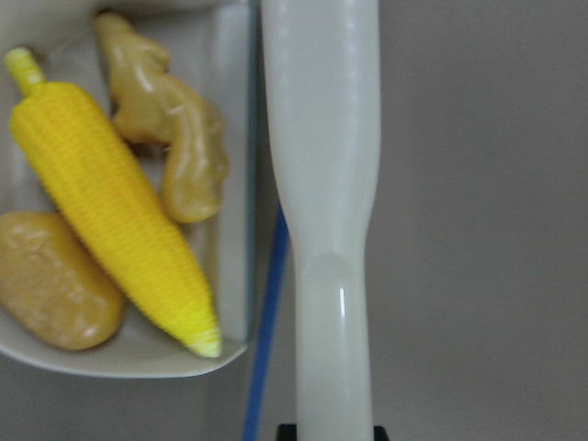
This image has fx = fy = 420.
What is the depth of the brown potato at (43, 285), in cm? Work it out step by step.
True span ~ 5.6 cm
Edges: (10, 312), (87, 251)
Span in pixels = sqrt((87 - 10)**2 + (312 - 251)**2) = 98 px
Distance from the camera = focal length * true span / span in pixels = 420 * 5.6 / 98 = 24.0 cm
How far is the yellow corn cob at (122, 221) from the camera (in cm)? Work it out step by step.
True span ~ 21.8 cm
Edges: (7, 53), (215, 356)
Span in pixels = sqrt((215 - 7)**2 + (356 - 53)**2) = 368 px
Distance from the camera = focal length * true span / span in pixels = 420 * 21.8 / 368 = 24.9 cm
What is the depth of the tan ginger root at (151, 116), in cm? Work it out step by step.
True span ~ 5.2 cm
Edges: (121, 135), (194, 91)
Span in pixels = sqrt((194 - 121)**2 + (135 - 91)**2) = 85 px
Distance from the camera = focal length * true span / span in pixels = 420 * 5.2 / 85 = 25.7 cm
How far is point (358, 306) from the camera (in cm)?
13.8
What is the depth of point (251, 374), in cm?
29.0
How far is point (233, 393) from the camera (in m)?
0.292
